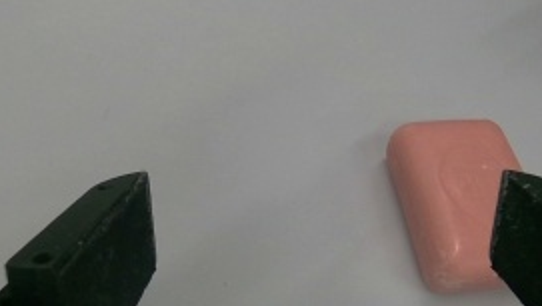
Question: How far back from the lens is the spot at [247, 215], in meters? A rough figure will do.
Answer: 0.20 meters.

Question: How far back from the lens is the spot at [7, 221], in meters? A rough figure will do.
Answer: 0.19 meters.

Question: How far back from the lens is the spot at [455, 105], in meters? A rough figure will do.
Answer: 0.24 meters.

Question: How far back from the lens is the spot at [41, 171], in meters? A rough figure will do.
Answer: 0.21 meters.

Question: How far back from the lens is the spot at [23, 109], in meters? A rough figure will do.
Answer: 0.23 meters.

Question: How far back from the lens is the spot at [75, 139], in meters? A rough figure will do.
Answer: 0.22 meters.

